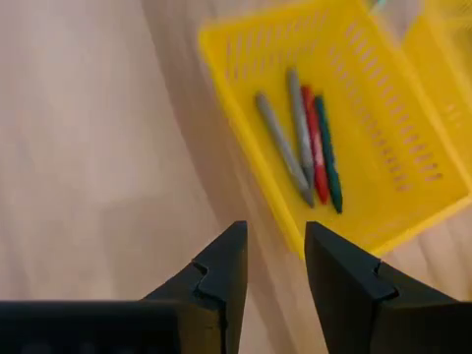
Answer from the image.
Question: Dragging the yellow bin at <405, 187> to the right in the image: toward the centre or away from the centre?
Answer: away from the centre

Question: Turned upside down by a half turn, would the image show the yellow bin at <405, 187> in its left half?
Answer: yes

